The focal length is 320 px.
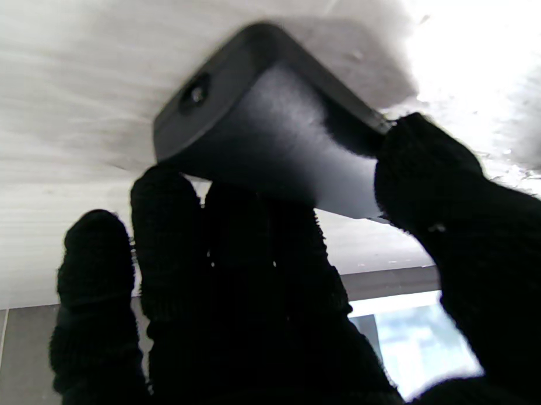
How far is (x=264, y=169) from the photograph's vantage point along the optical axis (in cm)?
8.6

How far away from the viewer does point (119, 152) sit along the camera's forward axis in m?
0.085

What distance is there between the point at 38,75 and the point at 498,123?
121mm

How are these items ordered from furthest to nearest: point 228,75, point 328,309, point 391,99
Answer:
point 328,309 → point 391,99 → point 228,75

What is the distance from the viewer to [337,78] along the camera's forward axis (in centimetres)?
6.9

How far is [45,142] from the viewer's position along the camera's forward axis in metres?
0.077

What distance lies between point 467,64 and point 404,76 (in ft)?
0.046

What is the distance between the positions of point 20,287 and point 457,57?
0.998ft

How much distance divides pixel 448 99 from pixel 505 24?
2.3cm

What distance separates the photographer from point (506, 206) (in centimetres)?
5.4

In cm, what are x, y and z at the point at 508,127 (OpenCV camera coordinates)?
(7.9, -2.5, 10.2)

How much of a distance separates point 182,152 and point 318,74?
1.31 inches

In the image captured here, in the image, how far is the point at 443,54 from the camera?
0.066 m

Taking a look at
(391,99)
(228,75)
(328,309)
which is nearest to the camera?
(228,75)

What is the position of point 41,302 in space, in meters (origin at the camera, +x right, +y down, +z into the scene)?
(-0.243, 0.107, 0.343)

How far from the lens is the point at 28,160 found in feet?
0.271

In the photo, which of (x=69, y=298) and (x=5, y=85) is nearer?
(x=5, y=85)

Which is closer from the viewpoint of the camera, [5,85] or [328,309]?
[5,85]

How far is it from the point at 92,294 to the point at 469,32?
11.0 cm

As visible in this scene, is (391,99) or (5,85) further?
(391,99)

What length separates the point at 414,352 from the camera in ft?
1.986

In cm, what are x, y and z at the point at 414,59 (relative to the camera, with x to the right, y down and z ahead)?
(3.0, -3.0, 6.7)

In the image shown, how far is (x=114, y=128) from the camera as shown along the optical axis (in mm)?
75
